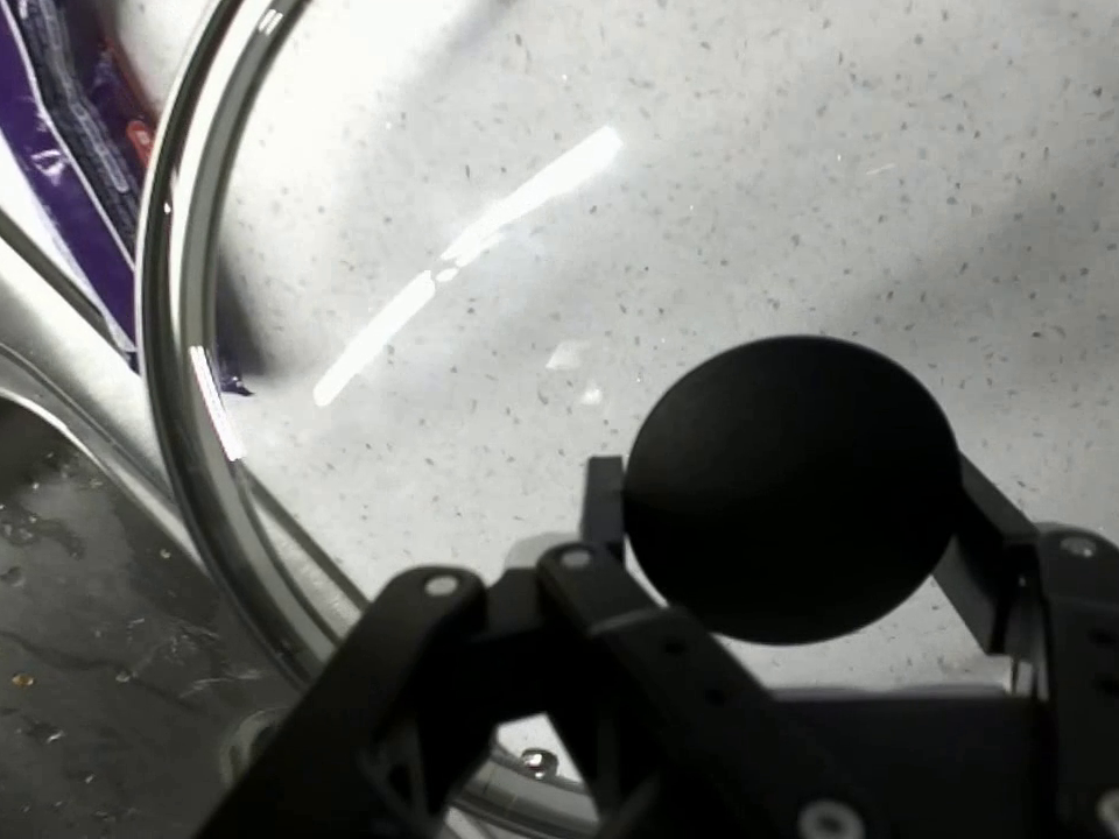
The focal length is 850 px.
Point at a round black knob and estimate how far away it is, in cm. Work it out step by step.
Location: (793, 488)
Endpoints: (715, 355), (869, 623)
Apparent size = sqrt((869 - 715)**2 + (623 - 355)**2) = 309 px
Physical size ~ 5.4 cm
Depth = focal length * physical size / apparent size = 850 * 5.4 / 309 = 14.9 cm
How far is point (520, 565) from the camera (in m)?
0.127
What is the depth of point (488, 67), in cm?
24.5
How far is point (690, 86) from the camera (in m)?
0.242
